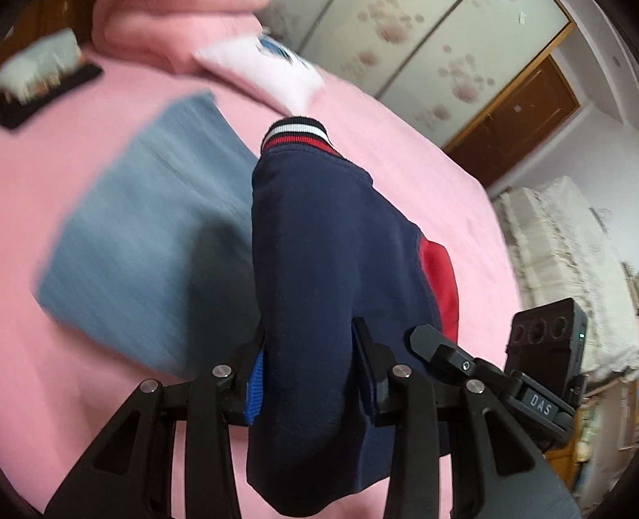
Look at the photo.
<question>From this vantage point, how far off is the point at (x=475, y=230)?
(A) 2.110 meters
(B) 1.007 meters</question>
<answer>(B) 1.007 meters</answer>
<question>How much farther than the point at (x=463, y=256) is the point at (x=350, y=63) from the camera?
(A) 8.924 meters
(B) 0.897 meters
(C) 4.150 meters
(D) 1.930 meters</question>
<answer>(B) 0.897 meters</answer>
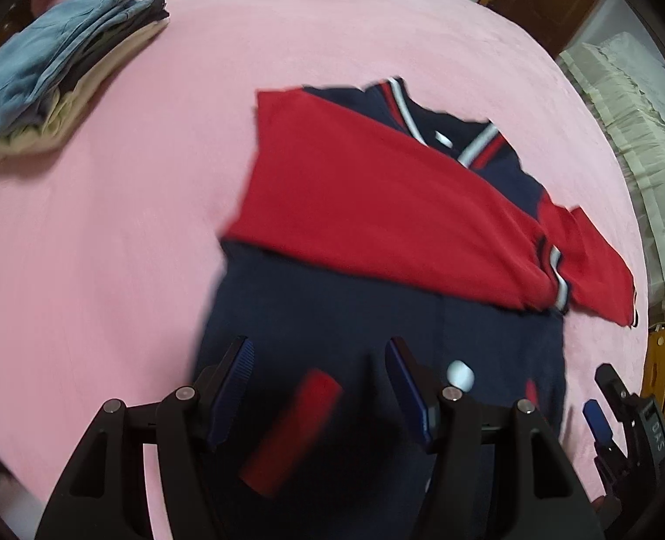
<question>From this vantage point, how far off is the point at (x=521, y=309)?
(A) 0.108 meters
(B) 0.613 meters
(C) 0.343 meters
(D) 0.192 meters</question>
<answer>(D) 0.192 meters</answer>
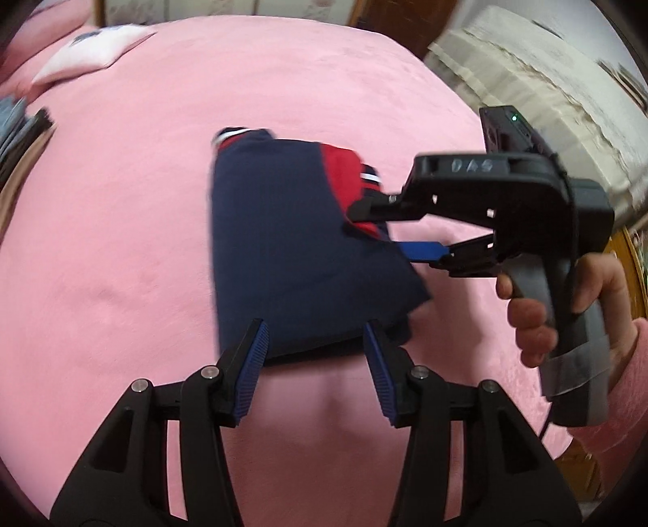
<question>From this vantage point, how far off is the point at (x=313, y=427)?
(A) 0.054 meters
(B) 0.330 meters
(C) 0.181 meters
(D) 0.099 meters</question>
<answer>(C) 0.181 meters</answer>
